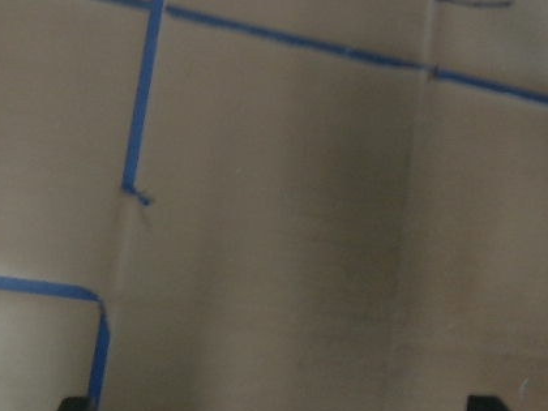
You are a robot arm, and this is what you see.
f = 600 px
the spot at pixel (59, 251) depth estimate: 17.7 inches
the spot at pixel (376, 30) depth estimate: 21.2 inches
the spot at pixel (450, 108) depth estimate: 21.9 inches
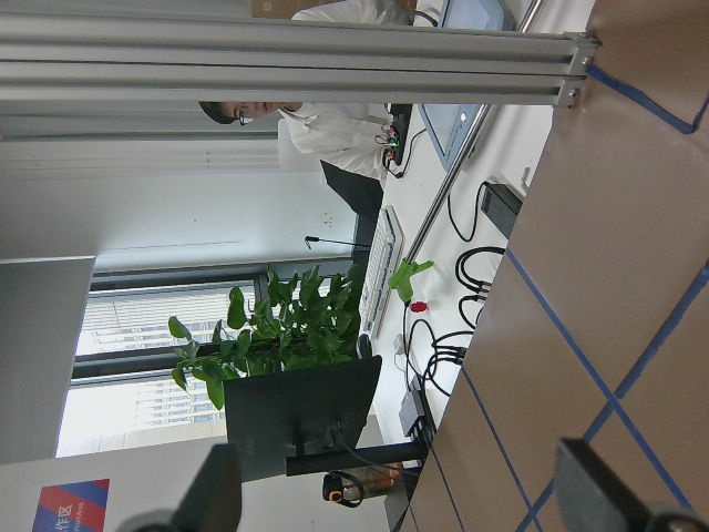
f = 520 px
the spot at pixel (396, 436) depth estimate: 56.4 inches
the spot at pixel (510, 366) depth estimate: 26.9 inches
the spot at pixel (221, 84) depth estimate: 16.9 inches
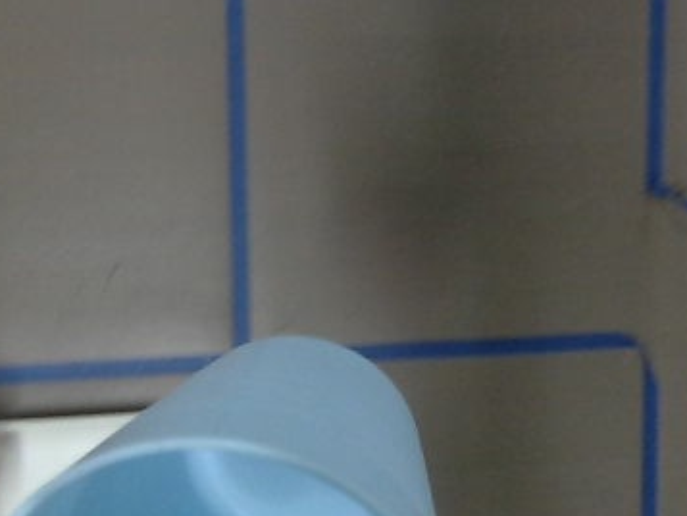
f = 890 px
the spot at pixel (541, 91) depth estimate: 20.0 inches
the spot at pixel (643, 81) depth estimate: 20.2 inches
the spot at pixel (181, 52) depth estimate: 19.5 inches
